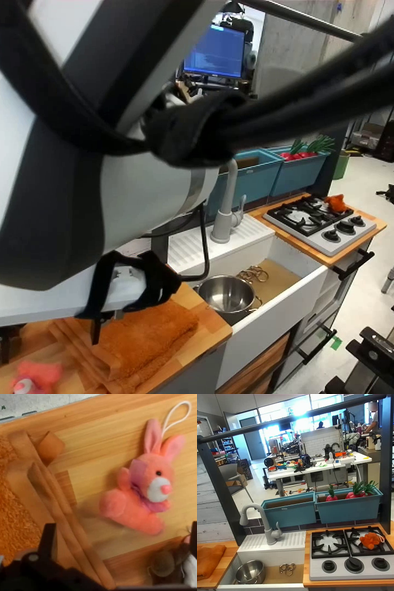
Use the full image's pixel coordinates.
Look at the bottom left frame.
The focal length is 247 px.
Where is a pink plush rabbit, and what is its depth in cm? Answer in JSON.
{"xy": [149, 474], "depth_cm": 18.8}
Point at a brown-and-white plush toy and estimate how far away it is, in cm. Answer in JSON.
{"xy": [165, 565], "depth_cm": 22.0}
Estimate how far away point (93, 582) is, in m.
0.089
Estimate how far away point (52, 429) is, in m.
0.185
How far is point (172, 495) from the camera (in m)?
0.213
